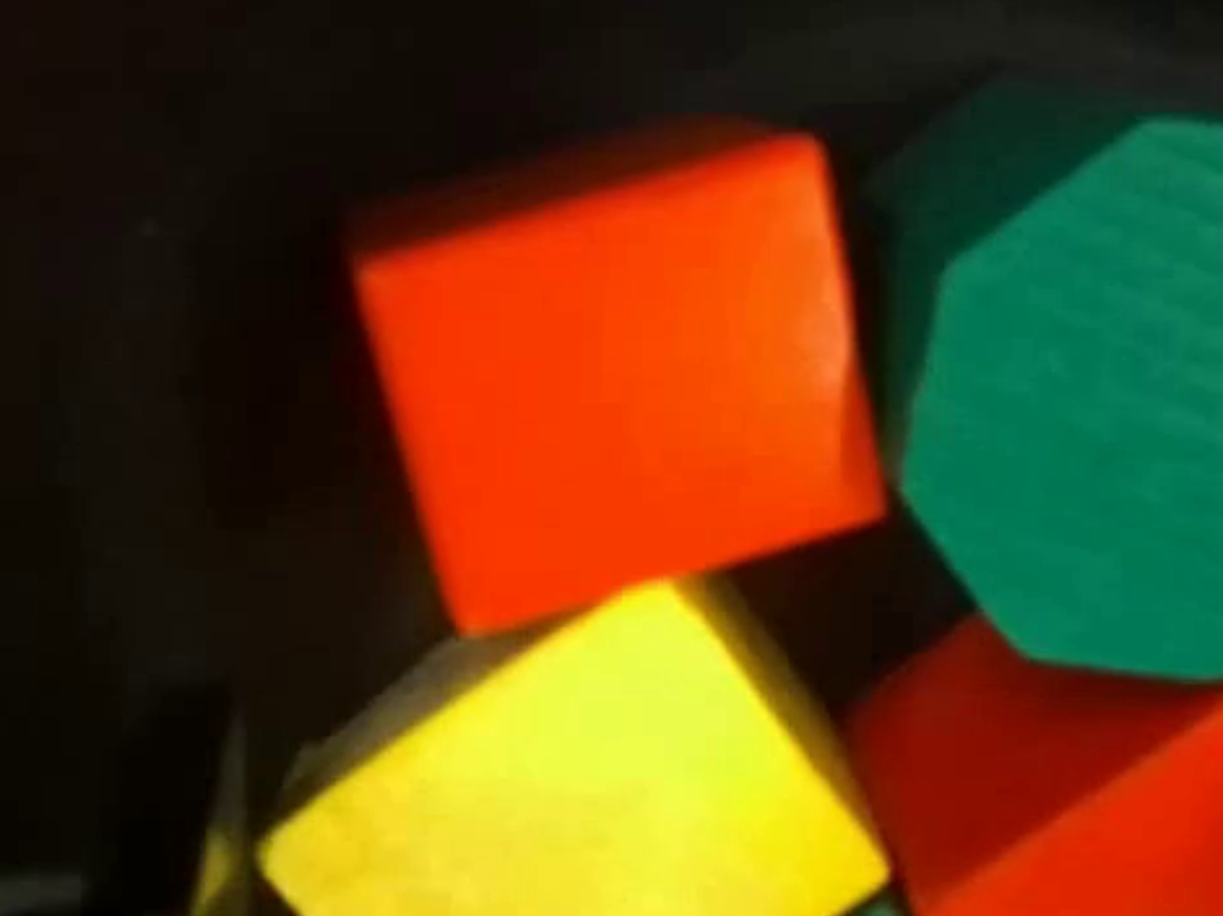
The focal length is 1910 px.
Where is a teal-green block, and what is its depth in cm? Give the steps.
Location: (1190, 339)
Opposite edges: (1120, 670), (1206, 119)
Size in pixels = √((1206 − 1120)² + (670 − 119)²) = 558 px
Actual size ≈ 4.2 cm
Distance from the camera = focal length × actual size / size in pixels = 1910 × 4.2 / 558 = 14.4 cm
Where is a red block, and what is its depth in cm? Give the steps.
Location: (612, 331)
Opposite edges: (395, 431), (848, 301)
Size in pixels = √((848 − 395)² + (431 − 301)²) = 471 px
Actual size ≈ 3.4 cm
Distance from the camera = focal length × actual size / size in pixels = 1910 × 3.4 / 471 = 13.8 cm
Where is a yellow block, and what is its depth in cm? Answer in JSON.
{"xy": [589, 847], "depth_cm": 15.5}
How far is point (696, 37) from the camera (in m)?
0.152
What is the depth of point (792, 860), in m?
0.155
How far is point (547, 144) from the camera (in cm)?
15.3
